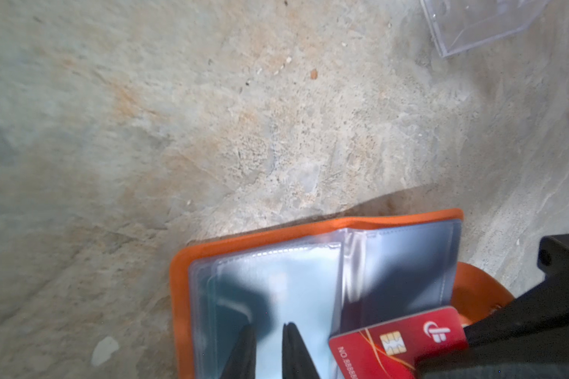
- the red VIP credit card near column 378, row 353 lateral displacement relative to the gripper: 5.0 cm to the right.
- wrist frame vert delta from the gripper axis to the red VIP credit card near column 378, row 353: 2.2 cm down.
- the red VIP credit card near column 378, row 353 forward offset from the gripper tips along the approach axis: 0.9 cm.
